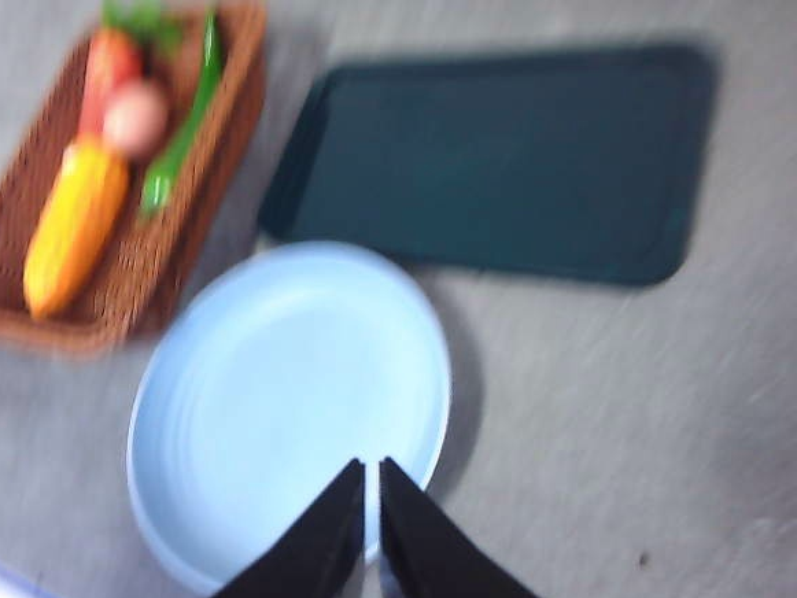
[request] gap between jaw tips and the green pepper @ (163, 170)? [cm] Number only.
[reply] 36.7
[request] How much left-right adjustment before the fingers are lined up with the light-blue plate @ (305, 364)? [cm] Number only. Positive means right.
[reply] -3.9
[request] Can you tell how far the light-blue plate @ (305, 364) is from the camera? [cm] Number only.
[reply] 37.4
